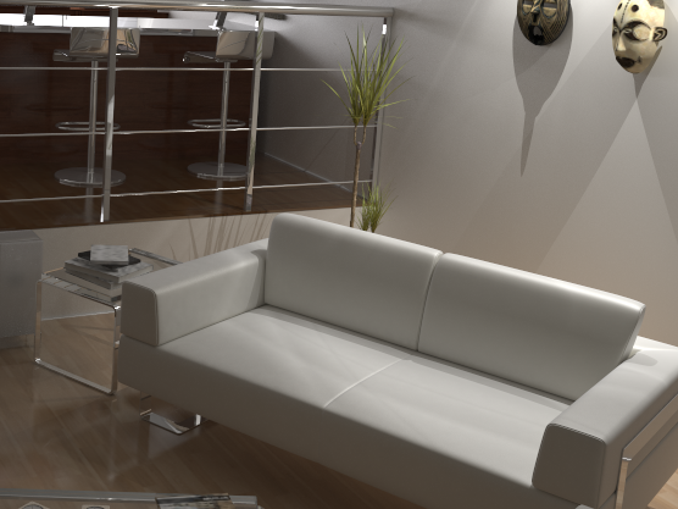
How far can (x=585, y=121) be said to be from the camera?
4.43 meters

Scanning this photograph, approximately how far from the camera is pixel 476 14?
4.94 metres

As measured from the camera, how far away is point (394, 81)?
18.2 ft

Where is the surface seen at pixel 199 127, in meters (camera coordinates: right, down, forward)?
(-0.86, -0.78, 6.50)

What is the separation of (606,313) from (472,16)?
6.34 feet

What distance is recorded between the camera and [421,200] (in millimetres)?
5438

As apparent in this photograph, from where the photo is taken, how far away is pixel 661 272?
13.7ft

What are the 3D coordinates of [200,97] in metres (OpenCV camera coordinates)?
(-0.85, -0.96, 6.44)

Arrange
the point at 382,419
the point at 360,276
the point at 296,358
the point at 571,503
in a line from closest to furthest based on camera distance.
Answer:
the point at 571,503 < the point at 382,419 < the point at 296,358 < the point at 360,276

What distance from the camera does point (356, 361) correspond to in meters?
3.74

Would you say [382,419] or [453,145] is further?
[453,145]

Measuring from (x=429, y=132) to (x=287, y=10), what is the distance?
0.93 meters

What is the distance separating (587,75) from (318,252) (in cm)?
135

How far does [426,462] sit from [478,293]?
749 millimetres

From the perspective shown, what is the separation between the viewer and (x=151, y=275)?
387 cm

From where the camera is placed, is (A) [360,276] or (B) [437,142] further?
(B) [437,142]

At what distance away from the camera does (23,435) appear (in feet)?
12.7

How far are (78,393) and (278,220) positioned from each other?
40.9 inches

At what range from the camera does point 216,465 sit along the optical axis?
3.79 metres

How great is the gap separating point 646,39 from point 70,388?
261cm

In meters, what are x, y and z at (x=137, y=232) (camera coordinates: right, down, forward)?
(-0.96, -0.10, 5.07)

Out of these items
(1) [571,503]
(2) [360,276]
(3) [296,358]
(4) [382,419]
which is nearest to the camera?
(1) [571,503]

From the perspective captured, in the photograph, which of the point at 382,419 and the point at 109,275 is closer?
the point at 382,419
